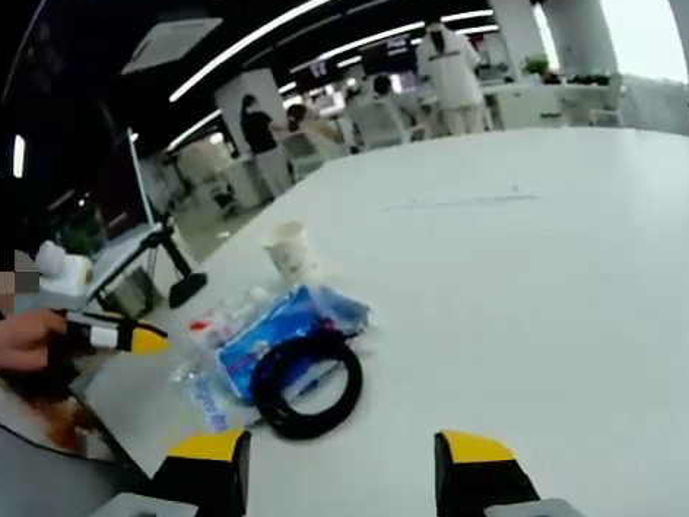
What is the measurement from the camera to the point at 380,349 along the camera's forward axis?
0.960 feet

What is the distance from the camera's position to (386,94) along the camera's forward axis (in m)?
2.67

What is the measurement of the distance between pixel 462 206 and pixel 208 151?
4.98 meters

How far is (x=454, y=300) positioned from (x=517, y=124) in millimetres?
3092

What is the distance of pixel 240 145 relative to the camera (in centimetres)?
460.6

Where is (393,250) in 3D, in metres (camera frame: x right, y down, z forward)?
(0.072, -0.012, 0.450)

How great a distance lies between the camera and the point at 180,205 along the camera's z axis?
441.7 centimetres

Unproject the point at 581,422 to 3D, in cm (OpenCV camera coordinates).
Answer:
(17.5, 11.3, 15.0)

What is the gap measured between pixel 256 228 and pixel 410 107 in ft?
8.20

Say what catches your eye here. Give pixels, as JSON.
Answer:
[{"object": "cable", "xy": [307, 383]}]

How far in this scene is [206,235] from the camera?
12.851 ft

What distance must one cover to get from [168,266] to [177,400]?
1.74 meters

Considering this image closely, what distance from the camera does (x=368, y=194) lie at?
71.4 centimetres

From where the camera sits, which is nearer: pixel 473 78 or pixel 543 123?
pixel 473 78

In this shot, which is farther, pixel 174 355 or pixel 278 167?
pixel 278 167

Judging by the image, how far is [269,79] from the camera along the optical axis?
15.047 feet

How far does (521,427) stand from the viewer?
17.2 centimetres
